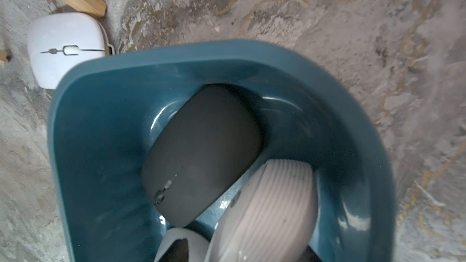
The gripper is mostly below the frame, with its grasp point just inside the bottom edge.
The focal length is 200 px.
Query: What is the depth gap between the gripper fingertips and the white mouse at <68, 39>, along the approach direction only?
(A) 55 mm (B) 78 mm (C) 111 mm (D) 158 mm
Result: C
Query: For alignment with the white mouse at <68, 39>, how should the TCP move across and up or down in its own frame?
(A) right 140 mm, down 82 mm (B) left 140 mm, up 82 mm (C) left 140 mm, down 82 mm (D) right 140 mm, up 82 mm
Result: B
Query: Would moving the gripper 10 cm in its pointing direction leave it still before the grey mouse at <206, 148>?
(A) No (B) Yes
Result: A
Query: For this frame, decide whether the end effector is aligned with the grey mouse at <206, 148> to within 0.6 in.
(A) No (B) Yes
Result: A
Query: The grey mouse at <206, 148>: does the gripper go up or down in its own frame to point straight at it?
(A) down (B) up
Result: B
